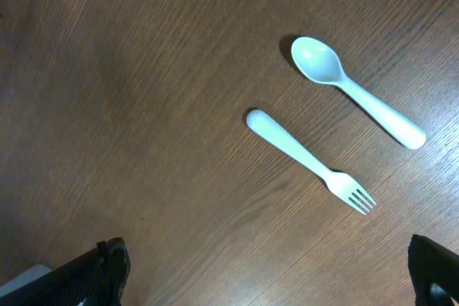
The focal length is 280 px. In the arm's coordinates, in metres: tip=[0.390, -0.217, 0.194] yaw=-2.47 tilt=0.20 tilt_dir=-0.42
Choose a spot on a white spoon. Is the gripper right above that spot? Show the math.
White spoon: at (315, 58)
Spot straight below the gripper: (280, 139)
Error right in the image: about 0.032 m
Error up in the image: about 0.078 m
Image right, in the arm's axes = (cos(yaw), sin(yaw)) = (cos(-2.47), sin(-2.47)) = (-0.783, -0.622)
Image up, in the arm's axes = (-sin(yaw), cos(yaw)) = (0.622, -0.783)
Move = error right * image right + error up * image up = 0.032 * (-0.783, -0.622) + 0.078 * (0.622, -0.783) = (0.023, -0.081) m
New position = tip + move = (0.390, -0.217) + (0.023, -0.081) = (0.413, -0.298) m
Length of the move = sqrt(0.023^2 + (-0.081)^2) = 0.084 m
Lined up (within 0.02 m)? 0.084 >= 0.02, so no
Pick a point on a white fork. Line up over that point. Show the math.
White fork: at (342, 184)
Spot straight below the gripper: (280, 139)
Error right in the image: about 0.066 m
Error up in the image: about -0.047 m
Image right, in the arm's axes = (cos(yaw), sin(yaw)) = (cos(-2.47), sin(-2.47)) = (-0.783, -0.622)
Image up, in the arm's axes = (-sin(yaw), cos(yaw)) = (0.622, -0.783)
Move = error right * image right + error up * image up = 0.066 * (-0.783, -0.622) + (-0.047) * (0.622, -0.783) = (-0.081, -0.004) m
New position = tip + move = (0.390, -0.217) + (-0.081, -0.004) = (0.309, -0.221) m
Length of the move = sqrt((-0.081)^2 + (-0.004)^2) = 0.081 m
Already lined up (within 0.02 m)? 0.081 >= 0.02, so no
